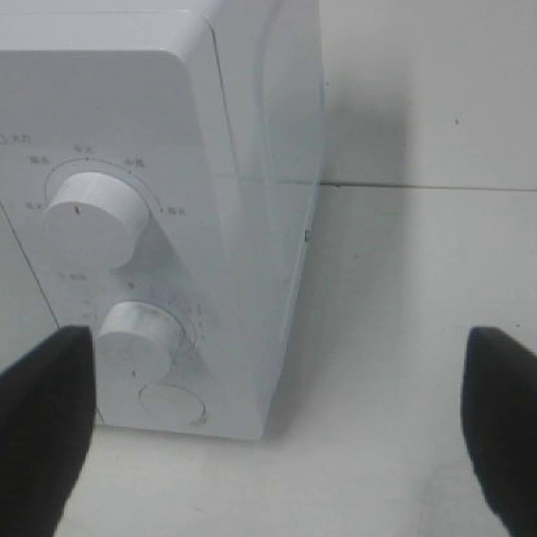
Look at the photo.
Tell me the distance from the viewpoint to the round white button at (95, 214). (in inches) 9.5 in
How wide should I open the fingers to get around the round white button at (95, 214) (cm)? 3.4 cm
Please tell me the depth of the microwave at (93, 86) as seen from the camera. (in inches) 8.9 in
